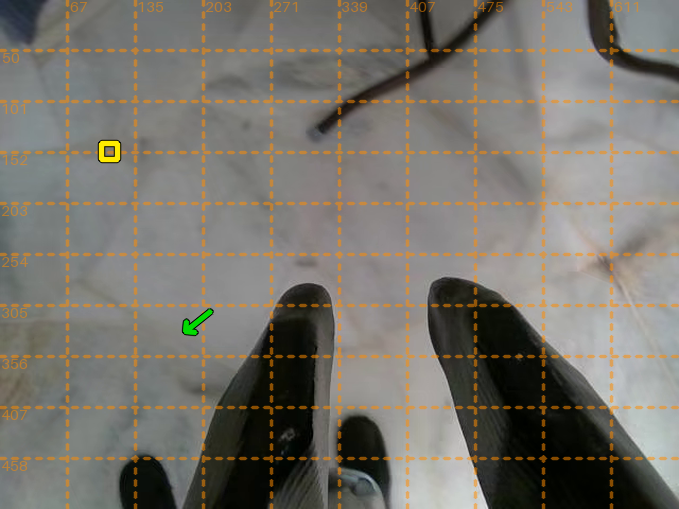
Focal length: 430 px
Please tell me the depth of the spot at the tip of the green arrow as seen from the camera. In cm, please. 69.5 cm
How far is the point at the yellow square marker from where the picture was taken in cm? 84.0 cm
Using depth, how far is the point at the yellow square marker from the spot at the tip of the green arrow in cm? 41.2 cm
